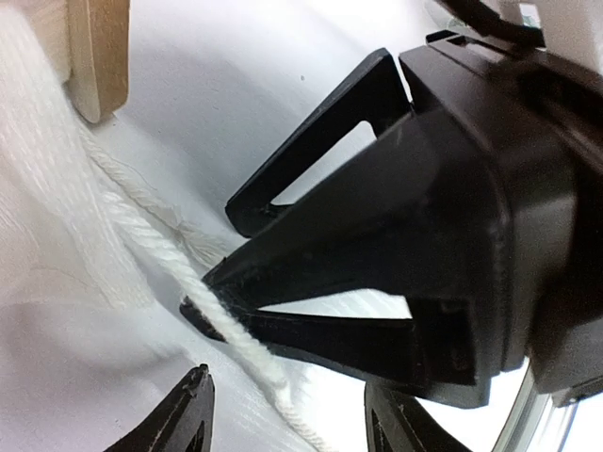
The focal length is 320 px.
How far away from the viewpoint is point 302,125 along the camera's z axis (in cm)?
9.9

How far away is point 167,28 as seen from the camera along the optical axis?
135mm

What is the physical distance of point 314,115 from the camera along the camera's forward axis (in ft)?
0.316

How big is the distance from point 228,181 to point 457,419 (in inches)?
6.74

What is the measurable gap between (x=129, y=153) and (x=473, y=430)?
228mm

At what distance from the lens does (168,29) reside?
0.445ft

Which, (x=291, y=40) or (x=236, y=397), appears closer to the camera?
(x=236, y=397)

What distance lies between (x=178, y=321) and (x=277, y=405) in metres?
0.051

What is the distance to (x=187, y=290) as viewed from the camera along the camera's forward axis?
11.0 centimetres

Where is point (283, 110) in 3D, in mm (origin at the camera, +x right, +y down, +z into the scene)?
(-4, -52, 145)

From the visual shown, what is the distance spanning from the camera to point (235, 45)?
146 millimetres

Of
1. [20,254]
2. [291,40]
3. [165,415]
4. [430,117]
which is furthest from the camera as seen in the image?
[291,40]

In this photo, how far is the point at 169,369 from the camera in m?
0.102

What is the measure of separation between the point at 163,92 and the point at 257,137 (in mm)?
48

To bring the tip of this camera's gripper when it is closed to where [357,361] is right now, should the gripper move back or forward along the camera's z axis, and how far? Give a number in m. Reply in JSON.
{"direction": "back", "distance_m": 0.022}

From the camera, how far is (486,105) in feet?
0.126

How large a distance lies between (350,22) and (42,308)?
0.228m

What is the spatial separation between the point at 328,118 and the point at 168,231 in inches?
2.78

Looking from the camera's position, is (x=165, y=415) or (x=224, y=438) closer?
(x=165, y=415)

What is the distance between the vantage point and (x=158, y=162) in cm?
12.0

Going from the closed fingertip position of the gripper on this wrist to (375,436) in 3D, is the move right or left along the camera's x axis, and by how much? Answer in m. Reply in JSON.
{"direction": "right", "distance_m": 0.027}

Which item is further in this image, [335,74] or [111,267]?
[335,74]

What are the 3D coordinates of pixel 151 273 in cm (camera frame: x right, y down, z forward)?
(-5.2, 1.9, 10.9)

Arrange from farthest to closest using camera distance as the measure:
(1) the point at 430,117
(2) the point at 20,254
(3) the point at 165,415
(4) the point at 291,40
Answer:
1. (4) the point at 291,40
2. (2) the point at 20,254
3. (3) the point at 165,415
4. (1) the point at 430,117

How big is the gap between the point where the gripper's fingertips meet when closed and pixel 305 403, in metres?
0.031

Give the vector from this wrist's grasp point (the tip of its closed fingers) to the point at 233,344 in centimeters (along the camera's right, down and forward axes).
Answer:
(-2.1, -0.9, 1.3)

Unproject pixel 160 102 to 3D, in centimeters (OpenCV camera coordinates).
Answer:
(-5.7, -5.2, 12.6)
